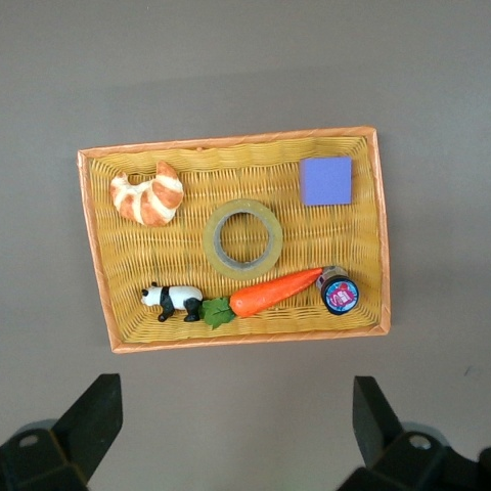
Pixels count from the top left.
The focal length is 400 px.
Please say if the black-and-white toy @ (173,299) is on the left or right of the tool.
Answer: Left.
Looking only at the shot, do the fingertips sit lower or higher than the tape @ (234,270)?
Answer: In the shot, the fingertips appear lower than the tape @ (234,270).
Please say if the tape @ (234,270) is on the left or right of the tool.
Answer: Left.
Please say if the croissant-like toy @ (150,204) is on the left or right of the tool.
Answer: Left.
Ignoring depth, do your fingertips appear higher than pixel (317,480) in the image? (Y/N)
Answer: Y.
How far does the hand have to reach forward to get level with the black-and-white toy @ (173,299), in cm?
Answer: The black-and-white toy @ (173,299): 40.9 cm.
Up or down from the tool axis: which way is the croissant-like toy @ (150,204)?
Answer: In the gripper frame, the vertical direction toward the croissant-like toy @ (150,204) is up.
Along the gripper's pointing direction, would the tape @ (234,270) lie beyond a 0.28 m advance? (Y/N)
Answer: Y
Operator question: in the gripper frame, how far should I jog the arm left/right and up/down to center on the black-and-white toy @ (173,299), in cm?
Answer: You'd move 11.9 cm to the left and 4.5 cm down.
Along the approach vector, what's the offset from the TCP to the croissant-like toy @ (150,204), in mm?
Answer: Close to 382 mm.
